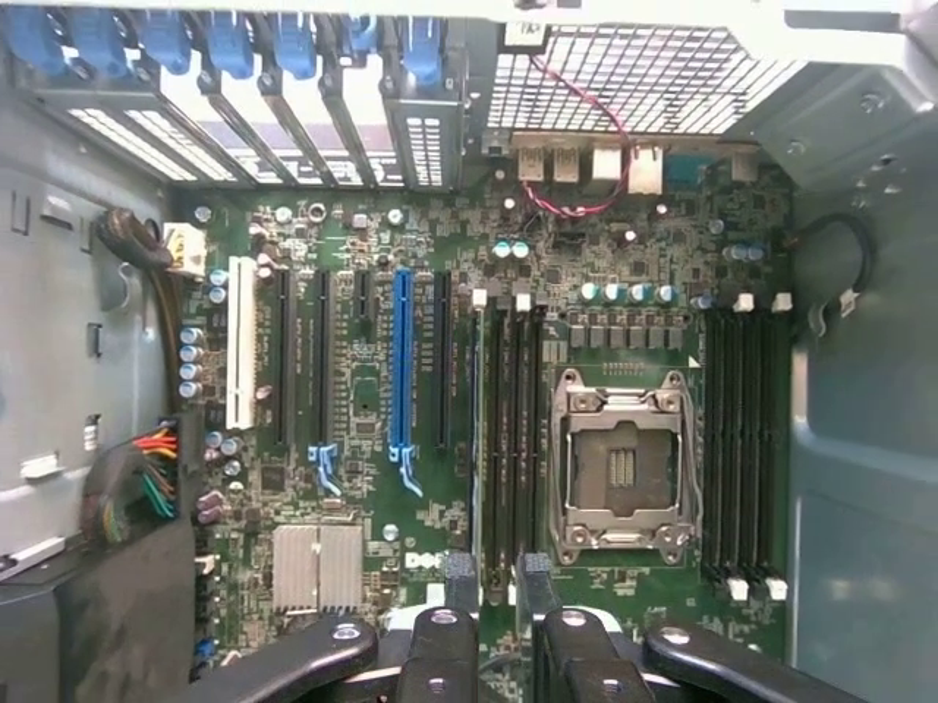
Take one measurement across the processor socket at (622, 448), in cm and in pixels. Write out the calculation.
Actual size ≈ 8.5 cm
Opposite edges: (622, 388), (622, 548)
Size in the image = 548 - 388 = 160 px
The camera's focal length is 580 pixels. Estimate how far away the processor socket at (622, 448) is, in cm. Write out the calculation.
Distance = focal length × actual size / size in the image = 580 × 8.5 / 160 = 30.8 cm
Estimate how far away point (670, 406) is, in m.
0.305
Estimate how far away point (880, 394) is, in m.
0.252
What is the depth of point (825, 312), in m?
0.288
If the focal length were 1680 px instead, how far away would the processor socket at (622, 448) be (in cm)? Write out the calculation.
Distance = focal length × actual size / size in the image = 1680 × 8.5 / 160 = 89.2 cm
